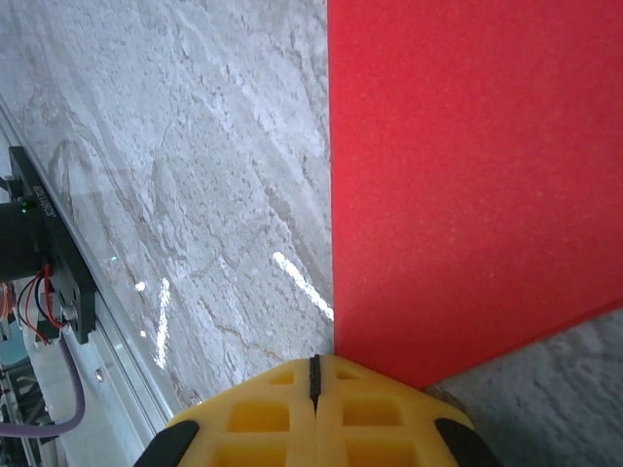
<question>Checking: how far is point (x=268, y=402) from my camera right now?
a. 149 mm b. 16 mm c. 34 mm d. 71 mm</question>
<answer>d.</answer>
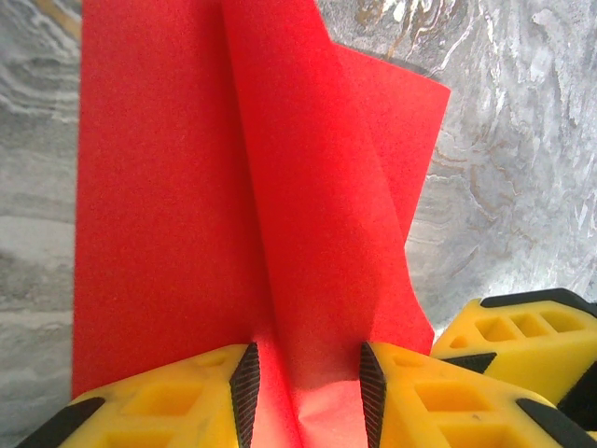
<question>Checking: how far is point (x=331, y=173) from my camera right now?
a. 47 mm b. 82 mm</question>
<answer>b.</answer>
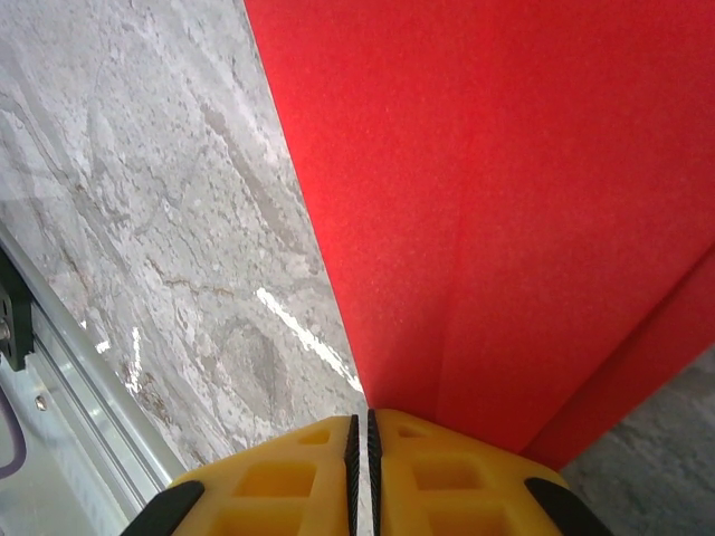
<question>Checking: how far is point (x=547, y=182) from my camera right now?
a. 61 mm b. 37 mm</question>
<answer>a.</answer>
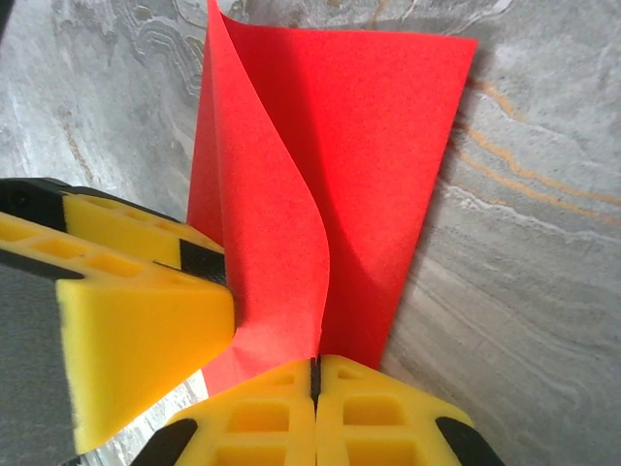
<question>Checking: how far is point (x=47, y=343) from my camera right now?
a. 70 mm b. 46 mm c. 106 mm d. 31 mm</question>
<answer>a.</answer>
